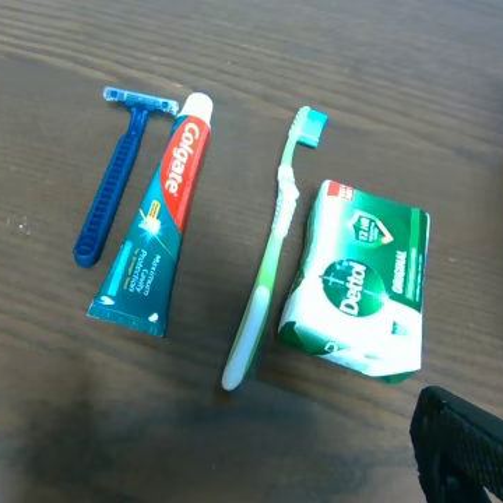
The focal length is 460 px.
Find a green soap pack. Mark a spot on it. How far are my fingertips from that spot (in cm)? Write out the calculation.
Where the fingertips would meet: pixel (181, 413), depth ~ 9.5 cm
Green soap pack: pixel (352, 313), depth ~ 18.7 cm
Forward = object depth - fingertip depth = 18.7 - 9.5 = 9.2 cm
Right of the fingertips ~ 7.0 cm
Down from the fingertips ~ -0.9 cm
Total distance = sqrt(forward**2 + right**2 + down**2) = sqrt(9.2**2 + 7.0**2 + (-0.9)**2) = 11.6 cm
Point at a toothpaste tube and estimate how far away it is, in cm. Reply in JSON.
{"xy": [132, 302], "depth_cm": 20.3}
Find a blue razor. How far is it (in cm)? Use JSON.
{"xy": [144, 104], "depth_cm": 27.1}
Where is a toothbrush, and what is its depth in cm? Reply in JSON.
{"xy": [309, 123], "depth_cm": 27.7}
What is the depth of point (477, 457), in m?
0.075
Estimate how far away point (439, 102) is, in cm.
31.1
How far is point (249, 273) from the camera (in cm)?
22.6
